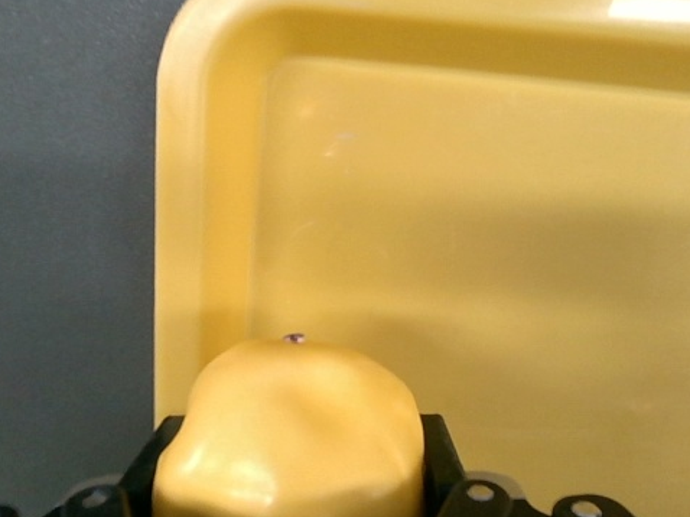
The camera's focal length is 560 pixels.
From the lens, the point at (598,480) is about 0.207 m away.
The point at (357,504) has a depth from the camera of 0.111 m.
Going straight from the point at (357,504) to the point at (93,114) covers 0.144 m.
